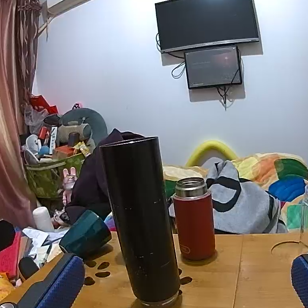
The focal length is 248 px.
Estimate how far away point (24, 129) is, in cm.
191.0
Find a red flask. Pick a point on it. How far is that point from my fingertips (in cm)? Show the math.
Where the fingertips would meet: pixel (188, 256), depth ≈ 12.9 cm
Red flask: pixel (194, 218), depth ≈ 37.6 cm
Forward = object depth − fingertip depth = 37.6 − 12.9 = 24.7 cm
Right of the fingertips ≈ 1.2 cm
Down from the fingertips ≈ 0.9 cm
Straight-line distance = √(forward² + right² + down²) = √(24.7² + 1.2² + 0.9²) = 24.7 cm
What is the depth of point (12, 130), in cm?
172.3
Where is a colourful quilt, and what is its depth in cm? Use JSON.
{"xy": [271, 182], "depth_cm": 96.6}
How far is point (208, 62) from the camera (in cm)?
163.3
